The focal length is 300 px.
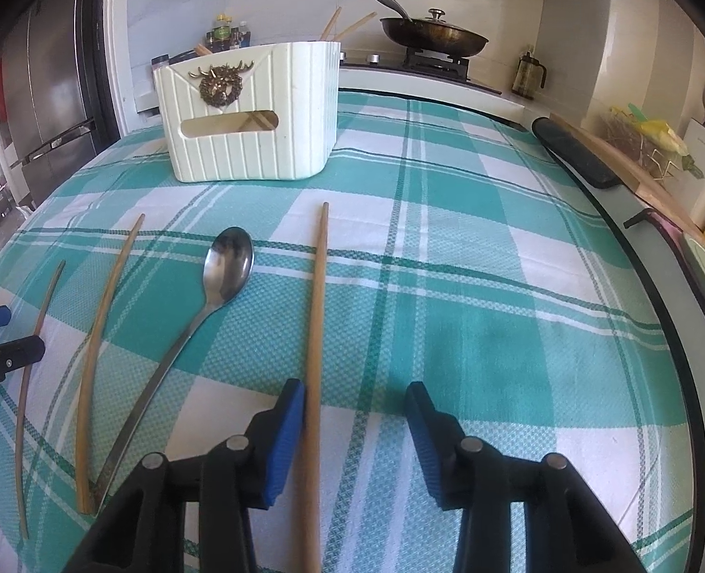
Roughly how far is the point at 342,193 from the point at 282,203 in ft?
0.16

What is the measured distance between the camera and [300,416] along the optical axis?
105 millimetres

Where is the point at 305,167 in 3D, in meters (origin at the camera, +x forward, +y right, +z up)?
(0.239, -0.040, 0.103)

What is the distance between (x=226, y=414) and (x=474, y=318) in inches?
5.30

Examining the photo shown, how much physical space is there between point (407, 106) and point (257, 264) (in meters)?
0.48

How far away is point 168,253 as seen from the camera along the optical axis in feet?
0.58

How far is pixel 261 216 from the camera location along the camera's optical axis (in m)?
0.21

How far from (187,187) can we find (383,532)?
0.30 metres

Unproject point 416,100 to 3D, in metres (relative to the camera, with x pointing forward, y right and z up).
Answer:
(0.521, 0.133, 0.395)

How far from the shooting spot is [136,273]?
0.16 m

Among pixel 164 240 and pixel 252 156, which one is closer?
pixel 164 240

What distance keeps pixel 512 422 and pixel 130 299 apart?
22.6 cm

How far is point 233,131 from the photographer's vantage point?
0.691 ft

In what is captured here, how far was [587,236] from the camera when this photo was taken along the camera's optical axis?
233 millimetres

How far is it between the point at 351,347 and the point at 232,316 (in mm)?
65

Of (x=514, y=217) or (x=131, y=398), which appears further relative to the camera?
(x=514, y=217)

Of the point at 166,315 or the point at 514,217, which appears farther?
the point at 514,217

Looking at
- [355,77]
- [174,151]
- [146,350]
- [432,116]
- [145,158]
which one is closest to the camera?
[146,350]

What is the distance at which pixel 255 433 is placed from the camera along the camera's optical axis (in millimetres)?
79

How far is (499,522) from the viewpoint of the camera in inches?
1.64

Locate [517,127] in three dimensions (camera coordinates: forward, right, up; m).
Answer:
(0.523, 0.371, 0.371)

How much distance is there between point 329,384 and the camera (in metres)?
0.12

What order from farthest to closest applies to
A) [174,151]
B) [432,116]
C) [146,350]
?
[432,116]
[174,151]
[146,350]
